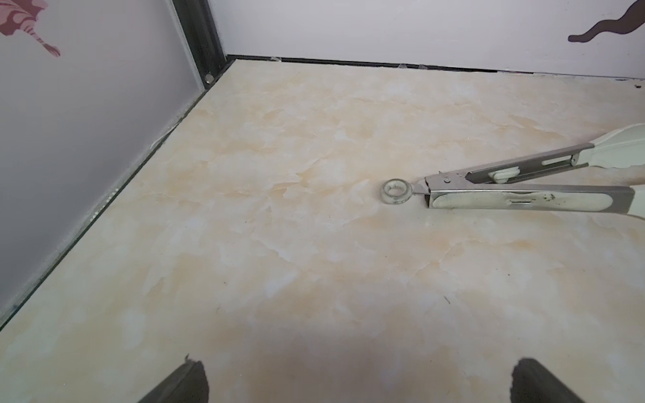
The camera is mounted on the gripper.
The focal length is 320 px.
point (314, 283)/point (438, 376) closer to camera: Point (438, 376).
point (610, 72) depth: 0.360 m.
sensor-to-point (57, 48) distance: 0.294 m.
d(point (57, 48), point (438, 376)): 0.372 m.
